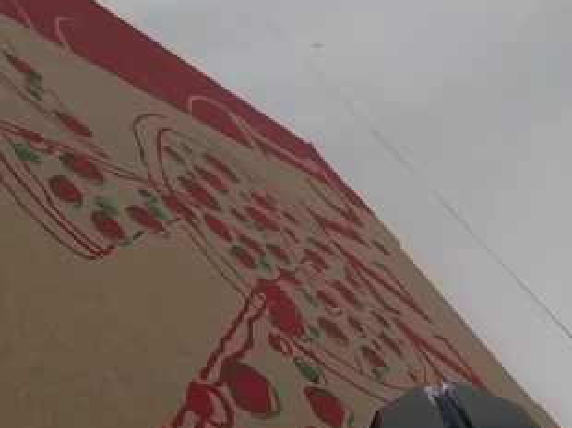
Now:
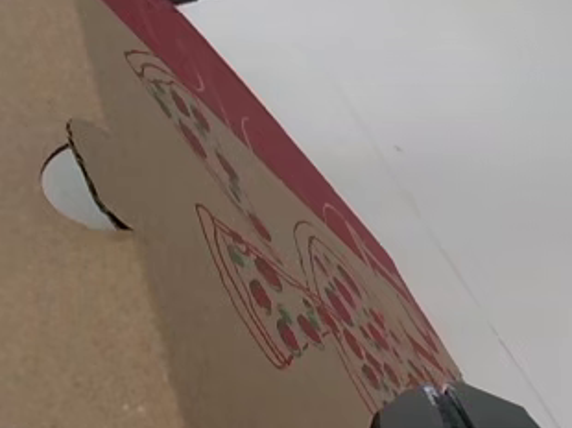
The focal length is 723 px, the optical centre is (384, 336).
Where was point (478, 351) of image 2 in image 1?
[417, 219]
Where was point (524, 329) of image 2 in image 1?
[465, 191]
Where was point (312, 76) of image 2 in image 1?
out of view
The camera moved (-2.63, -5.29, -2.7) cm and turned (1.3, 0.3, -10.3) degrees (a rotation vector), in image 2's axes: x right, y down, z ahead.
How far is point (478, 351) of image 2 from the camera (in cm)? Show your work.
Same point in image 1: (417, 219)
Lens distortion: small
With the camera's turn undone = (417, 219) rotated by (-1.3, -0.3, 10.3) degrees = (432, 243)
Shift in y = 243 - 351 = -108 px
Pixels from centre = 243 - 336 = -93 px
Depth = (focal length * move down - pixels from centre * move ahead) / shift = (723 * (-5.29) - (-93) * (-2.7)) / (-108) = (-3824.67 - 251.1) / (-108) = -4075.77 / (-108) = 37.7 cm
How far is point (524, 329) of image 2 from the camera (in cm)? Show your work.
Same point in image 1: (465, 191)
Lens distortion: small
With the camera's turn undone = (465, 191) rotated by (-1.3, -0.3, 10.3) degrees = (484, 224)
Shift in y = 224 - 329 = -105 px
Pixels from centre = 224 - 336 = -112 px
Depth = (focal length * move down - pixels from centre * move ahead) / shift = (723 * (-5.29) - (-112) * (-2.7)) / (-105) = (-3824.67 - 302.4) / (-105) = -4127.07 / (-105) = 39.3 cm
